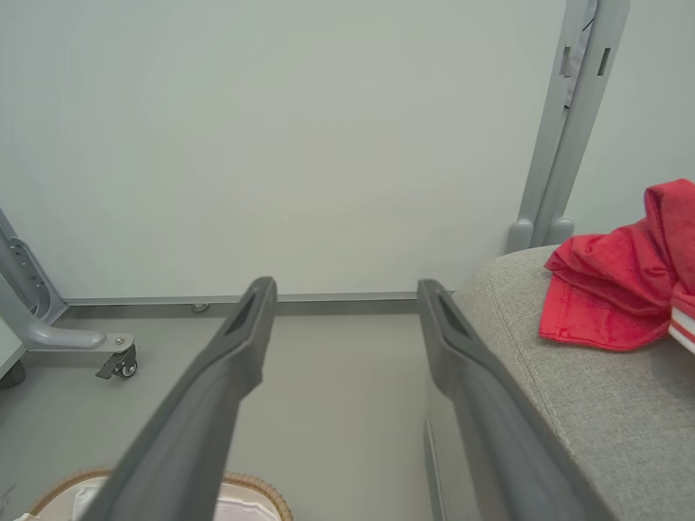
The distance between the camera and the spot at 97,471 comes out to 387 mm.
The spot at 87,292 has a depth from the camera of 751 mm.
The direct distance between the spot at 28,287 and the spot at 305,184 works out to 635 mm.
